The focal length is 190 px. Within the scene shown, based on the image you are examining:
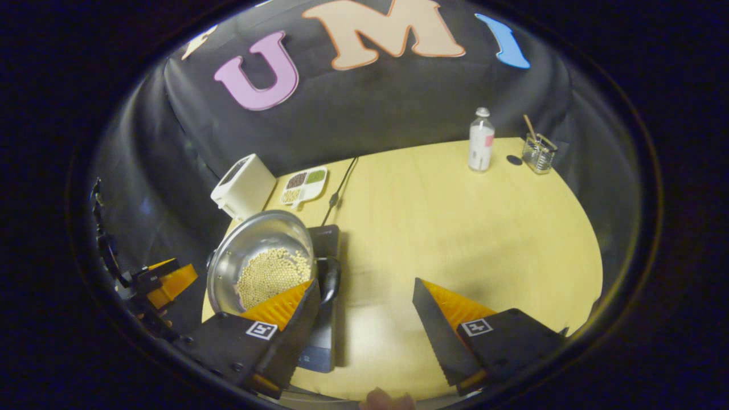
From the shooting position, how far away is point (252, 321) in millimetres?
64

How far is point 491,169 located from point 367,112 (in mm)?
407

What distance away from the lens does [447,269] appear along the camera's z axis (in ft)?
0.973

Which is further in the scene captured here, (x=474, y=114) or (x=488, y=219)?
(x=474, y=114)

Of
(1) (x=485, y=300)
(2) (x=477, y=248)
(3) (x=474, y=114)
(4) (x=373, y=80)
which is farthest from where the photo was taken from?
(3) (x=474, y=114)

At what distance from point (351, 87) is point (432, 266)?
1.760ft

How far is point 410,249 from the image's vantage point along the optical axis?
348 millimetres

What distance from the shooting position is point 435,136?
0.534 metres

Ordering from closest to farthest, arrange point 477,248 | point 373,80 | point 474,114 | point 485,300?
point 485,300, point 477,248, point 373,80, point 474,114

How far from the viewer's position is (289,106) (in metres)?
0.439

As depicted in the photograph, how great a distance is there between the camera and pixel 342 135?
21.51 inches

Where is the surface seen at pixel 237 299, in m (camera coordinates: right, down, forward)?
(-0.260, 0.207, 0.262)

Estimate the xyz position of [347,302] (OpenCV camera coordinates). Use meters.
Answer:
(-0.035, 0.201, 0.307)

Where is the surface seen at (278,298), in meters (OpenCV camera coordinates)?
(-0.061, 0.071, 0.104)

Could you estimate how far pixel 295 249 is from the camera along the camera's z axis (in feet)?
1.072

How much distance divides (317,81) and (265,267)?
547 millimetres

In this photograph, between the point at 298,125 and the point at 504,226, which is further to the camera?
the point at 298,125

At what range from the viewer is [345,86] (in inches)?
15.63

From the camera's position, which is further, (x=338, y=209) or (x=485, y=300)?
(x=338, y=209)

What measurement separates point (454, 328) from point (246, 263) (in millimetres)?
402

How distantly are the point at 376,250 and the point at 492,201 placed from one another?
0.989 ft

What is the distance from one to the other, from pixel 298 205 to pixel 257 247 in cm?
22.3

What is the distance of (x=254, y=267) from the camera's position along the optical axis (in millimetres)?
318
